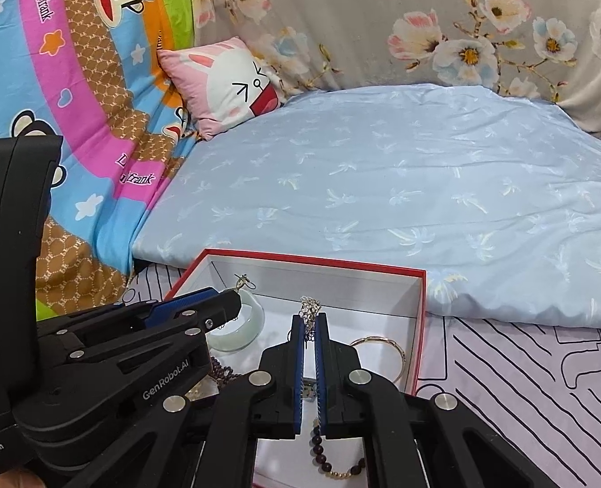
Of the spot at pixel <481, 339> and the spot at pixel <462, 213>, is the latter farther from the camera?
A: Yes B: No

A: Yes

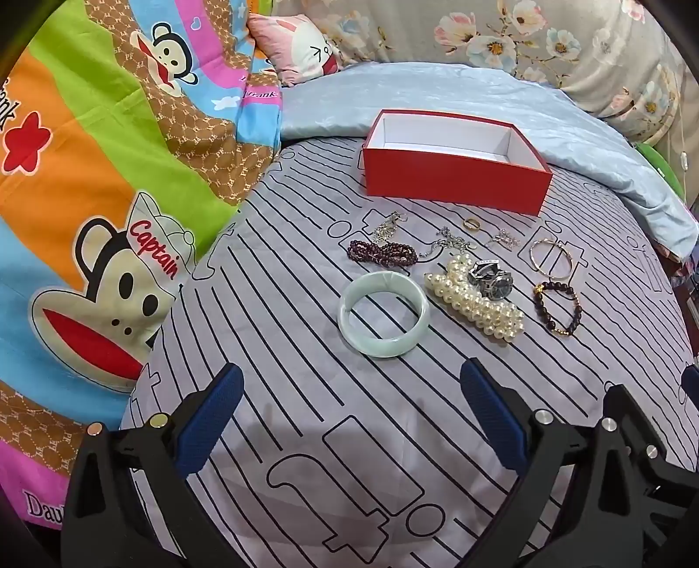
Of the spot at pixel <146, 152> and the spot at pixel <435, 74>, is the latter farther from the camera?
A: Yes B: No

A: Yes

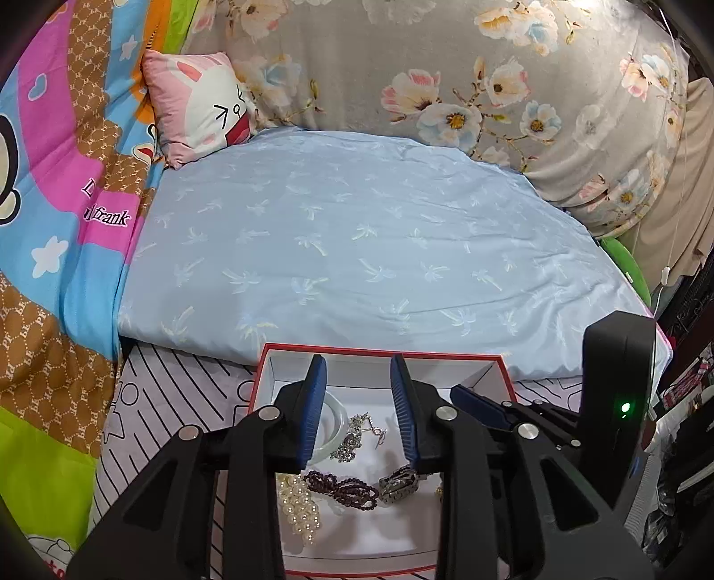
Of the spot at pixel <185, 86> and the spot at pixel <355, 377>, is the latter farther from the camera?
A: No B: Yes

A: No

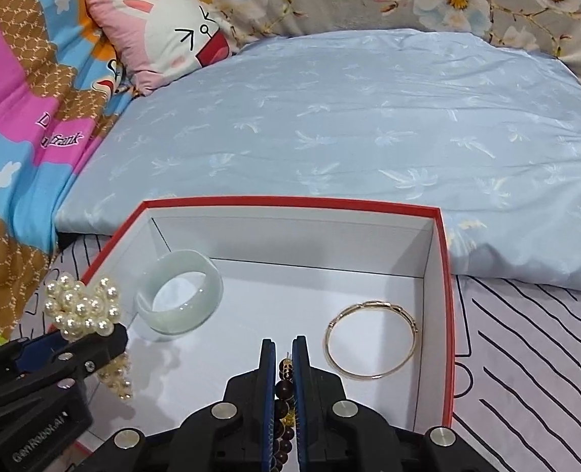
Of the spot at pixel <287, 34> and the spot at pixel <73, 122>, is the latter farther from the camera?
A: No B: Yes

A: No

